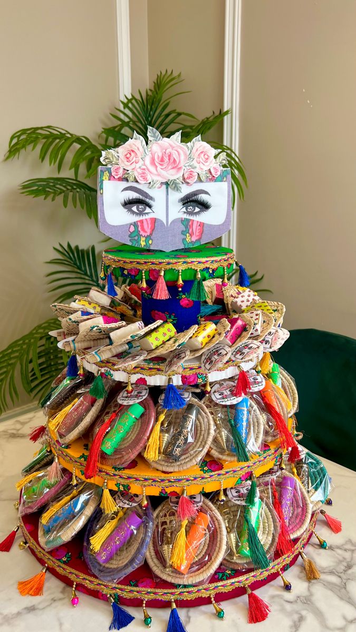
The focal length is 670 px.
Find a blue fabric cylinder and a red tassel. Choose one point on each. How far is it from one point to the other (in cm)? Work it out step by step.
Blue fabric cylinder: pixel (172, 307), depth ≈ 120.4 cm
Red tassel: pixel (284, 529), depth ≈ 121.5 cm
Offset in the image plane ≈ 44.8 cm
Depth offset = 121.5 − 120.4 = 1.1 cm
Straight-line distance = √(offset in the image plane² + depth offset²) = √(44.8² + 1.1²) = 44.8 cm
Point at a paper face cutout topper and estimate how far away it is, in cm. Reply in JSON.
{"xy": [163, 192], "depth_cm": 115.5}
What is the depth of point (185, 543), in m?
1.14
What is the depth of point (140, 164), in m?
1.14
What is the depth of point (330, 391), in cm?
163.8
